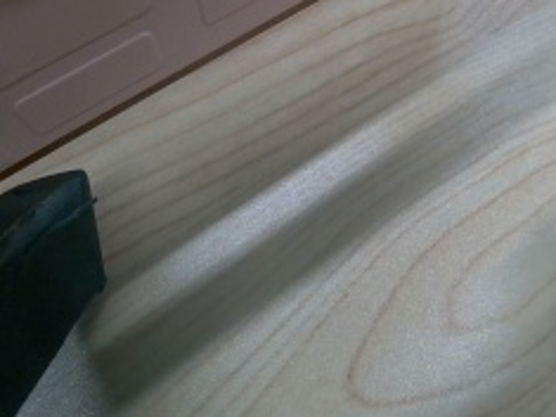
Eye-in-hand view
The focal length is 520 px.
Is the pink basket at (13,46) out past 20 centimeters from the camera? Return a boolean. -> false
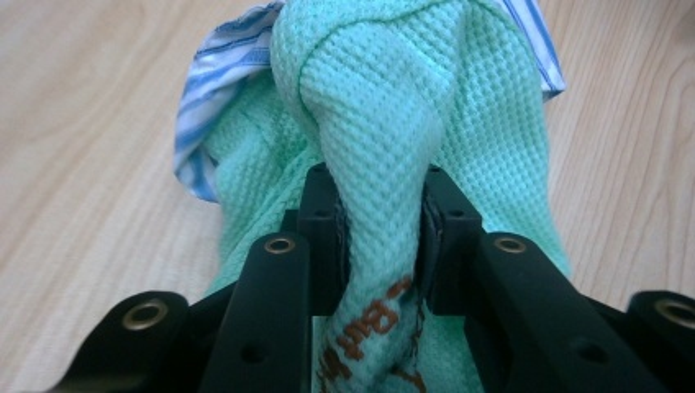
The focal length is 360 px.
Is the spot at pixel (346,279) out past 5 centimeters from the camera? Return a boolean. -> true
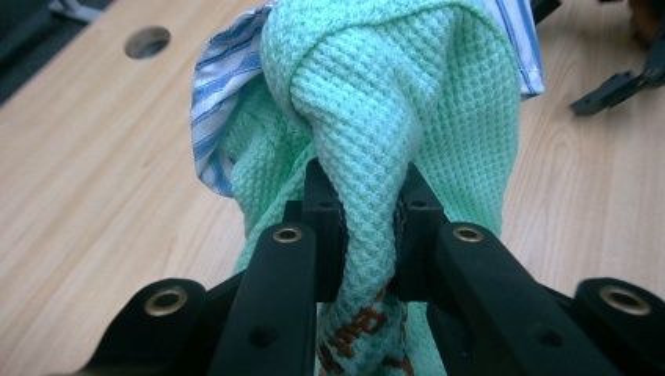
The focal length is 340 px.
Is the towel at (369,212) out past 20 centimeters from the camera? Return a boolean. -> false
